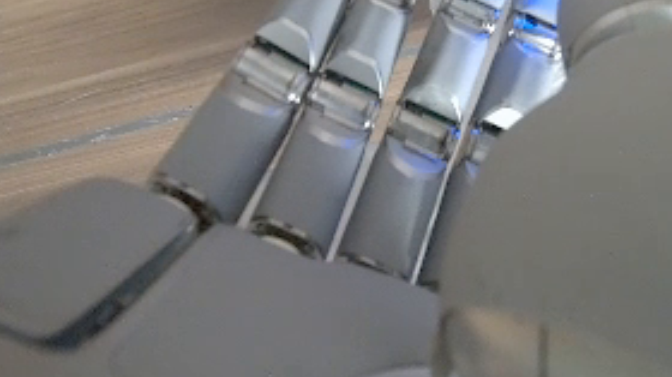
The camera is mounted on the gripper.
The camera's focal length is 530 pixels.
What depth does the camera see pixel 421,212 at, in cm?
10.5 cm.
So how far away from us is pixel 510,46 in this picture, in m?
0.118 m.
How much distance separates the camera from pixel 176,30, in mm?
260 mm.
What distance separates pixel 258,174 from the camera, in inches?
3.9 in.
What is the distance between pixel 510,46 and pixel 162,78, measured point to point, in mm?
240 mm.
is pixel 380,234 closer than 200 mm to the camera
Yep.
